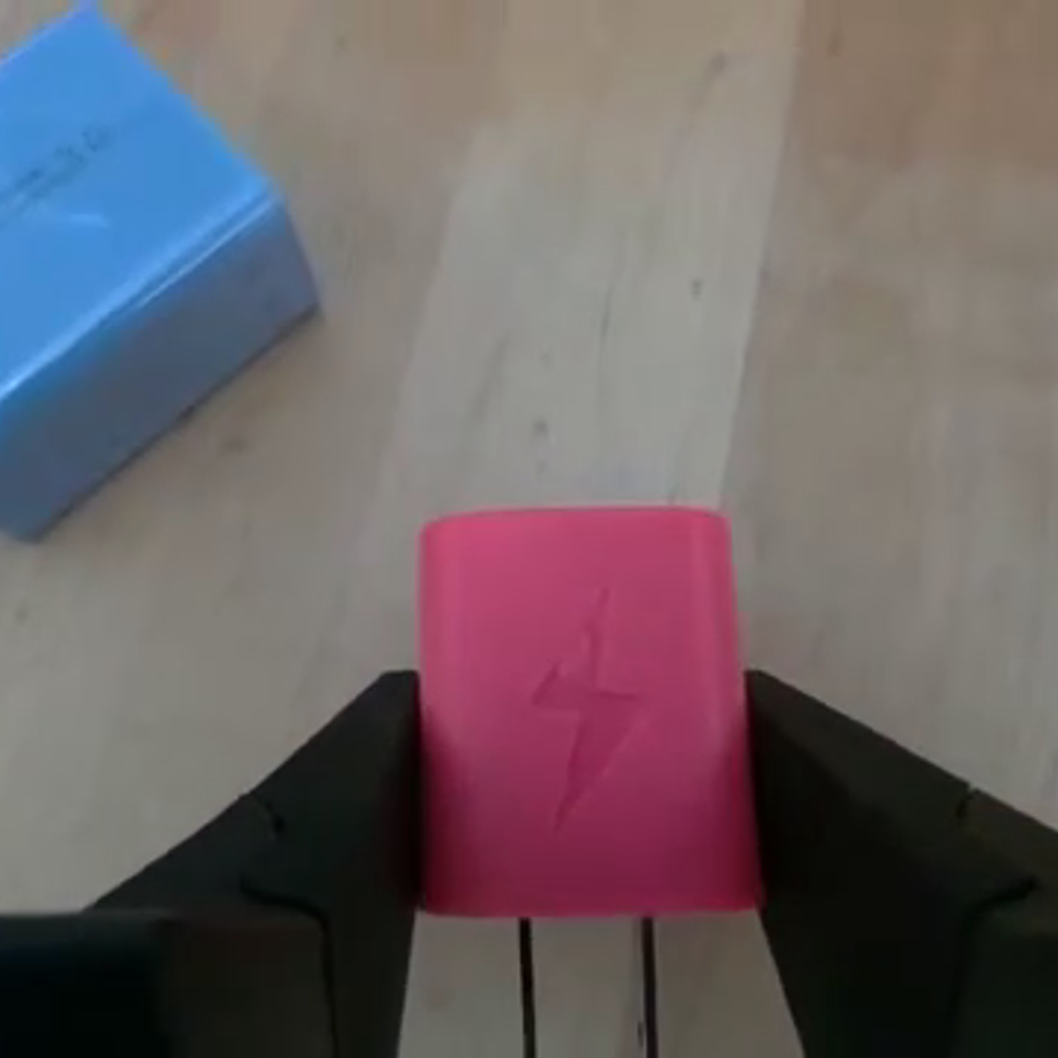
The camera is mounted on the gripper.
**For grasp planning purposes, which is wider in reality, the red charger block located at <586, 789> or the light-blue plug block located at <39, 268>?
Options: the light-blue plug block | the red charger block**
the light-blue plug block

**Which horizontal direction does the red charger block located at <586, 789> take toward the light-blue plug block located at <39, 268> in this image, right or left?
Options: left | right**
left

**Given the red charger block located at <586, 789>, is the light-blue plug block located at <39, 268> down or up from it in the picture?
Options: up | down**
up

